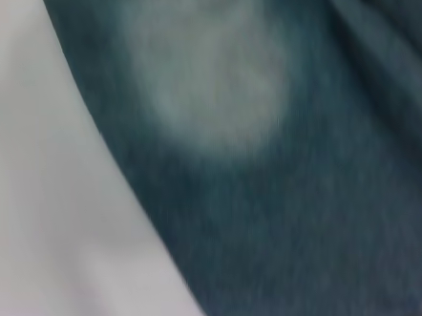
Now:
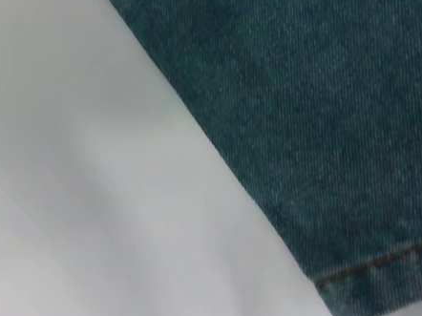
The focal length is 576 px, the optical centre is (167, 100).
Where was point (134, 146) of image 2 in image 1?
[126, 272]
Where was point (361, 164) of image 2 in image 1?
[274, 298]
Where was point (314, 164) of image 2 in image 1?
[245, 296]
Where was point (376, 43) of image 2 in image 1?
[287, 219]
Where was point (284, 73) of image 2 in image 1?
[230, 232]
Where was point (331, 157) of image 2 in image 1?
[256, 291]
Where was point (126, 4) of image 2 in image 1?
[133, 174]
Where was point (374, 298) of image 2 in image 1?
out of view
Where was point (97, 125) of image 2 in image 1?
[102, 255]
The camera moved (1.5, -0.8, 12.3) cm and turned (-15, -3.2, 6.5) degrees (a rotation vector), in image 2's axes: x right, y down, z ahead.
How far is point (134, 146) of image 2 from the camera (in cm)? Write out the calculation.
Match in image 1: (126, 272)
Lens distortion: small
With the camera's turn undone = (126, 272) rotated by (15, 3.2, -6.5) degrees = (170, 118)
Shift in x = 170 - 134 = 36 px
Pixels from centre = 170 - 167 = 3 px
Depth = (focal length · move right - pixels from centre · move ahead) / shift = (576 · 1.5 - 3 · 12.3) / 36 = (864 - 36.9) / 36 = 827.1 / 36 = 23.0 cm
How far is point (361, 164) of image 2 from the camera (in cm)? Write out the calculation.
Match in image 1: (274, 298)
Lens distortion: small
With the camera's turn undone = (274, 298) rotated by (15, 3.2, -6.5) degrees = (314, 127)
Shift in x = 314 - 361 = -47 px
Pixels from centre = 314 - 167 = 147 px
Depth = (focal length · move right - pixels from centre · move ahead) / shift = (576 · 1.5 - 147 · 12.3) / (-47) = (864 - 1808.1) / (-47) = -944.1 / (-47) = 20.1 cm
